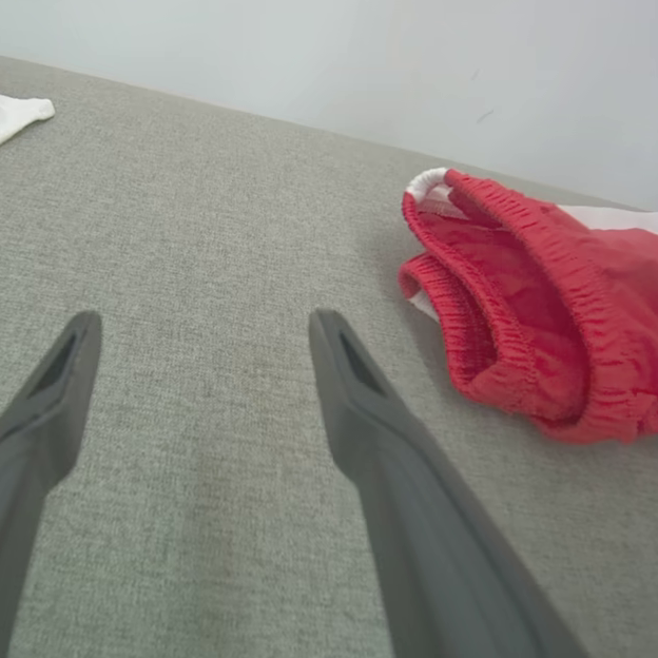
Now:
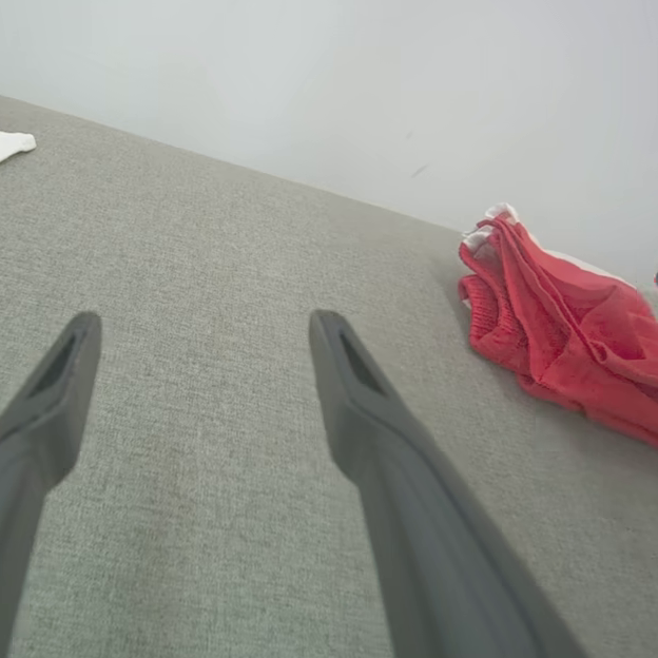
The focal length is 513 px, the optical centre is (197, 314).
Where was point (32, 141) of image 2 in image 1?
[49, 108]
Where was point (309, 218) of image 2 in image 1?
[377, 179]
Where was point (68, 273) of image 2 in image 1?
[100, 267]
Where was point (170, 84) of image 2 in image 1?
[200, 34]
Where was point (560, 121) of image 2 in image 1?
[655, 49]
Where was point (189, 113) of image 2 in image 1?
[223, 65]
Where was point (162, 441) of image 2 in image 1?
[233, 486]
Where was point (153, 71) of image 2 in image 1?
[181, 19]
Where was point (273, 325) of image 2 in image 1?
[354, 318]
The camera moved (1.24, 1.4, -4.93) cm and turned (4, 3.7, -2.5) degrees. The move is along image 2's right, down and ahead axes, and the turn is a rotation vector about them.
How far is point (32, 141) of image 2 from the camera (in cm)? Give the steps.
In image 1: (49, 108)
Lens distortion: small
Corrected for the turn = (49, 108) rotated by (-4, -3.7, 2.5) degrees = (25, 138)
Parallax in x = 25 - 32 = -7 px, too small to triangulate
Estimated depth ≈ 35.3 cm
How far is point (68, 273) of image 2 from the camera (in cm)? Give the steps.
In image 1: (100, 267)
Lens distortion: small
Corrected for the turn = (100, 267) rotated by (-4, -3.7, 2.5) degrees = (67, 298)
Parallax in y = 298 - 273 = 25 px
Pixels from centre = 298 - 314 = -16 px
Depth = (focal length · move down - pixels from centre · move ahead) / parallax = (513 · 1.4 - (-16) · (-4.93)) / 25 = (718.2 - 78.88) / 25 = 639.32 / 25 = 25.6 cm
